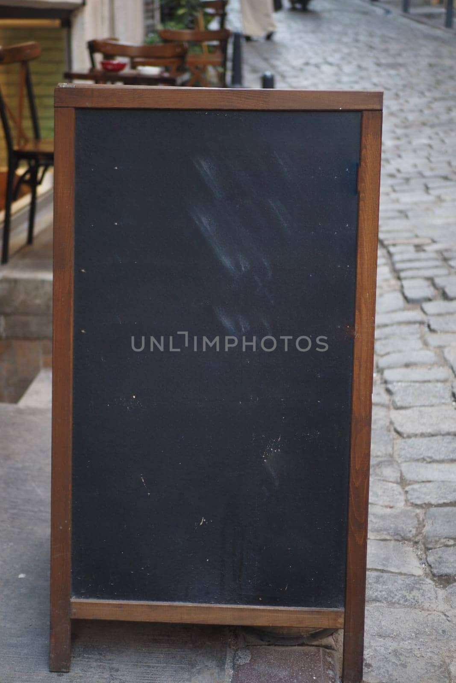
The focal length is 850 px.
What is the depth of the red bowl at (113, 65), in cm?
652.7
